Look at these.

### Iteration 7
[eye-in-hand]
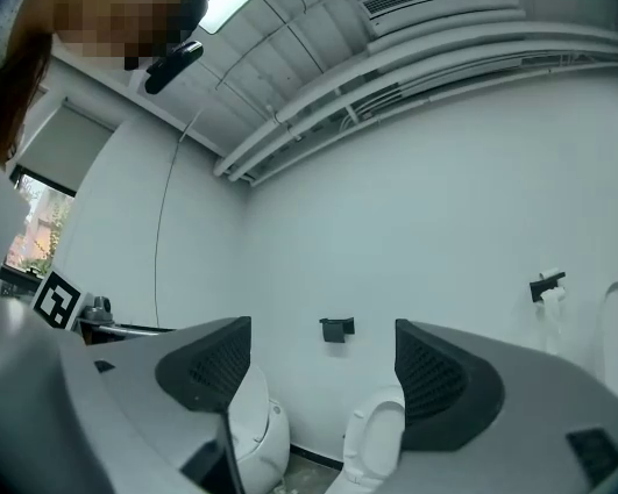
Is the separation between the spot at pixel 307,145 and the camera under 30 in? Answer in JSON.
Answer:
{"estimate": false}
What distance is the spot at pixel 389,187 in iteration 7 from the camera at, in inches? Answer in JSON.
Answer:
{"estimate_in": 41}

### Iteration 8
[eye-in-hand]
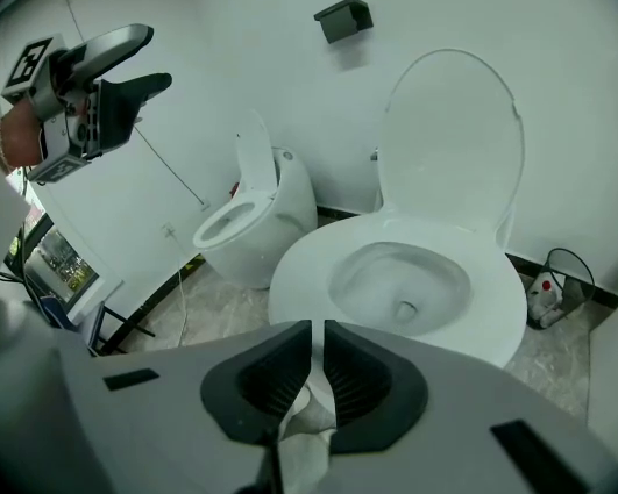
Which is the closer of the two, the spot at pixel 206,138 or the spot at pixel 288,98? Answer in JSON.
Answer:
{"estimate": "spot at pixel 288,98"}
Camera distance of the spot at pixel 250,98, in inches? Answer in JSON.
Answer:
{"estimate_in": 37}
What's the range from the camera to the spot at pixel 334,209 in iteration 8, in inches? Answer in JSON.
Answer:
{"estimate_in": 47}
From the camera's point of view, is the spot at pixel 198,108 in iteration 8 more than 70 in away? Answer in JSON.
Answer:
{"estimate": false}
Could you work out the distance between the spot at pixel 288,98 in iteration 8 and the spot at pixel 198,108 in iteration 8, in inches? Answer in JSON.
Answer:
{"estimate_in": 28}
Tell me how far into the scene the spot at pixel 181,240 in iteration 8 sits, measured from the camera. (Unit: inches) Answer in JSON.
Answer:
{"estimate_in": 46}
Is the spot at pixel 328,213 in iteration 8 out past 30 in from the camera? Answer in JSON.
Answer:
{"estimate": true}
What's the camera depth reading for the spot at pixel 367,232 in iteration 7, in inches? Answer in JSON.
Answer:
{"estimate_in": 42}
